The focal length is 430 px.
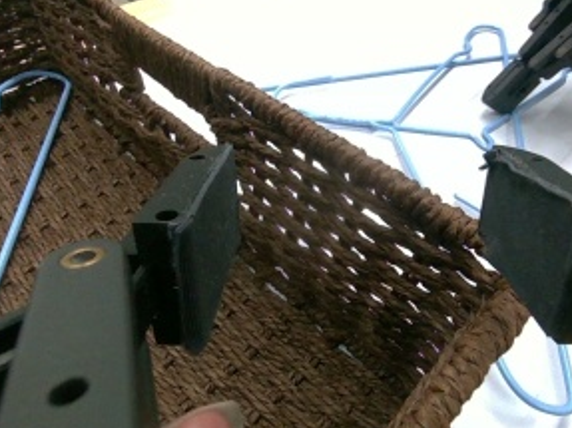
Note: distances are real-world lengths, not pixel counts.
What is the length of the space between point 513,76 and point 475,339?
0.968 feet

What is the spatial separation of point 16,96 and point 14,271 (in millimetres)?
170

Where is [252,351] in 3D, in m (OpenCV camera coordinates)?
(-0.016, 0.069, 0.219)

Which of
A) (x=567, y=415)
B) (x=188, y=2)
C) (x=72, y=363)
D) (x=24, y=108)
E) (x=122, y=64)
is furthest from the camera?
(x=188, y=2)

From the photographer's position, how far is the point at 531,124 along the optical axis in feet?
1.105

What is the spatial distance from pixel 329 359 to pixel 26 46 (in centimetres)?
32.3

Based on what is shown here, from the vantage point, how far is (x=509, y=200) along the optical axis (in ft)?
0.308

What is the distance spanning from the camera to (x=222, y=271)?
10.1cm

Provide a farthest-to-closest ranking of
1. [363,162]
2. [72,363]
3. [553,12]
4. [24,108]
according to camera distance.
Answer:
[24,108] → [553,12] → [363,162] → [72,363]

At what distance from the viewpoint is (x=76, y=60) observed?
12.26 inches

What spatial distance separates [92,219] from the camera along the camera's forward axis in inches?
10.97

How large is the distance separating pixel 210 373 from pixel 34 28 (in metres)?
0.294

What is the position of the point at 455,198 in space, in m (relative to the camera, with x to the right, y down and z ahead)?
(0.117, -0.011, 0.286)

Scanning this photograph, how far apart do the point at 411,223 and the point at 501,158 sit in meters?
0.046

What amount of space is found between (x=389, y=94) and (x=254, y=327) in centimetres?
23.8

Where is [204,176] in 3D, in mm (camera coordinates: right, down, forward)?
(-17, -8, 97)

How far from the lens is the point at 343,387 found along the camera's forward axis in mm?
205

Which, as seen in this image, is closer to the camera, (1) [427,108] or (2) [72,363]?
(2) [72,363]

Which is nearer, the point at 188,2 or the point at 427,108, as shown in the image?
the point at 427,108

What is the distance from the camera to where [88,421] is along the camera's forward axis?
5.0 cm

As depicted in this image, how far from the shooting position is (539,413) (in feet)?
0.639

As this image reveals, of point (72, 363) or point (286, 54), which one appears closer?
point (72, 363)

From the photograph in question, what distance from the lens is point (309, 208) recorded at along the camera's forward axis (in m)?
0.180
